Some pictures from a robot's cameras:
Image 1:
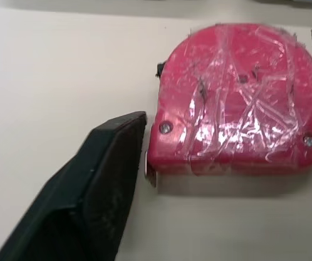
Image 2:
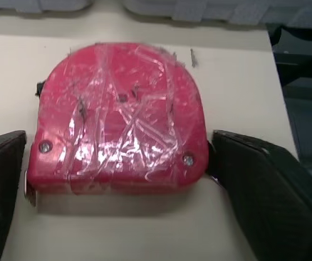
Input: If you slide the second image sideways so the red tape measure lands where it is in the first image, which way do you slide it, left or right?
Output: Right.
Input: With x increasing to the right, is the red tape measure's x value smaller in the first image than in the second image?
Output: No.
